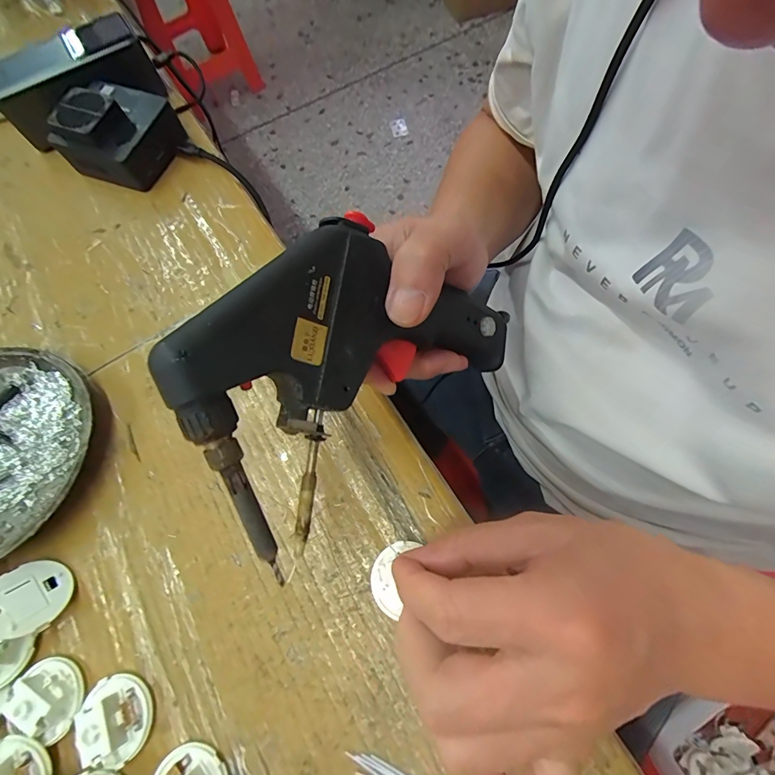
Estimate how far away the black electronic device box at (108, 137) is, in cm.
32.4
